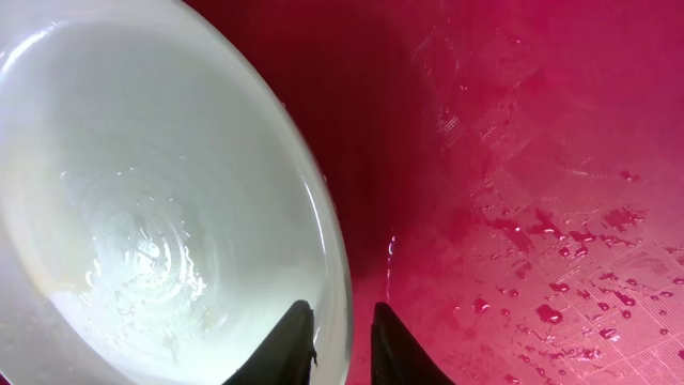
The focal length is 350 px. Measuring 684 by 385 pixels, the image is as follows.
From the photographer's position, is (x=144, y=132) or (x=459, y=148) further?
(x=144, y=132)

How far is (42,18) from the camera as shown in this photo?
0.121 metres

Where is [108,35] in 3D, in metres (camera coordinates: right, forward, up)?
(-0.077, 0.115, 0.052)

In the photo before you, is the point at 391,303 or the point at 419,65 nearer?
the point at 419,65

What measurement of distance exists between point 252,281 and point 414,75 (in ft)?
0.283

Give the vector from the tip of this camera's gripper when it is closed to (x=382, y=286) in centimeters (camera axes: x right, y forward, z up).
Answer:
(1.4, 1.6, 0.4)

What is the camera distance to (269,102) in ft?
0.339

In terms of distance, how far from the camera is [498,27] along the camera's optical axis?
0.272 feet

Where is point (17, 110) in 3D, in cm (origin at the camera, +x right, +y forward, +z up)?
(-12.9, 13.8, 3.2)

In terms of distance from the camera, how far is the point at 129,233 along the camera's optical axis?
137mm

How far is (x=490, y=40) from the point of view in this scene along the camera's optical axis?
8.4 centimetres

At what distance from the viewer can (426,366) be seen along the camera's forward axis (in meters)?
0.061

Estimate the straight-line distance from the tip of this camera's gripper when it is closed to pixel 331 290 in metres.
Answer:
0.017

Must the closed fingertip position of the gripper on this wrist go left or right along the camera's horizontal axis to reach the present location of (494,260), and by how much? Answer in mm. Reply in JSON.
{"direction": "right", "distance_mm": 44}

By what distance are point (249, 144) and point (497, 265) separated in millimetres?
82

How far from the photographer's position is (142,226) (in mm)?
133

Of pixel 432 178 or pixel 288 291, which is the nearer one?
pixel 432 178

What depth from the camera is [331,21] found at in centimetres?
9.5

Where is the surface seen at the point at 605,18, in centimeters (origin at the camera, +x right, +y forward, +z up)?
(5.9, 7.6, 3.8)

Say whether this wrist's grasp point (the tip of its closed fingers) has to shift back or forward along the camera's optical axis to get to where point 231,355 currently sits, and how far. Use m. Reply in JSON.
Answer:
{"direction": "forward", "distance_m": 0.040}

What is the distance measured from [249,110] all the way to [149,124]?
4.1 centimetres

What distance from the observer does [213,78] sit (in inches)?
4.20

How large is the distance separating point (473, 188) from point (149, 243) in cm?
12.0

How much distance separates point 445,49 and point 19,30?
0.488ft

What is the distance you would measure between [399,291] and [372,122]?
5.3 centimetres
